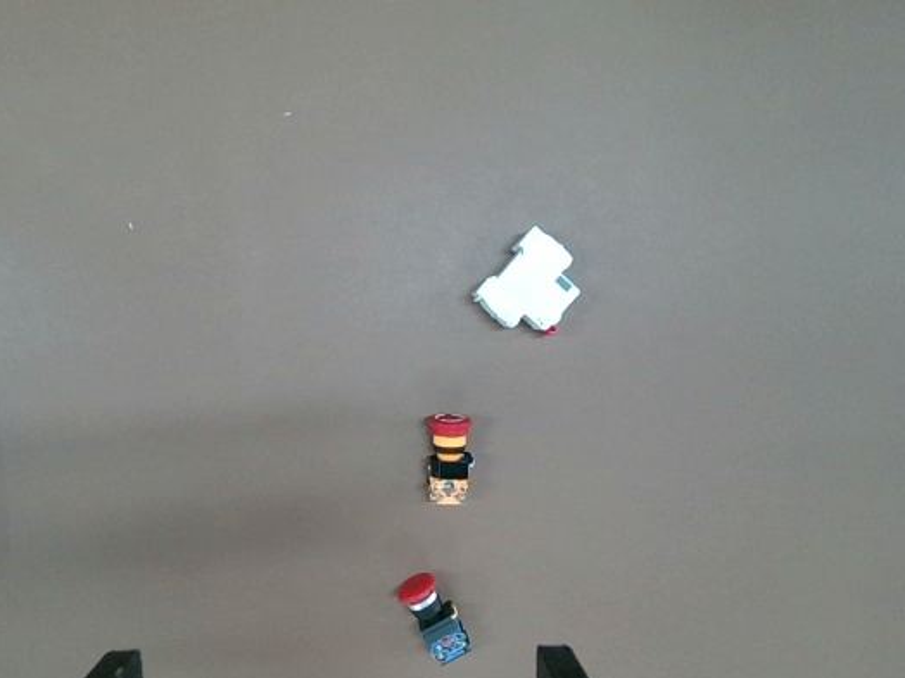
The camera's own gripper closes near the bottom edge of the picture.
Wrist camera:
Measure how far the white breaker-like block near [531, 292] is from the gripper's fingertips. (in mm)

446 mm

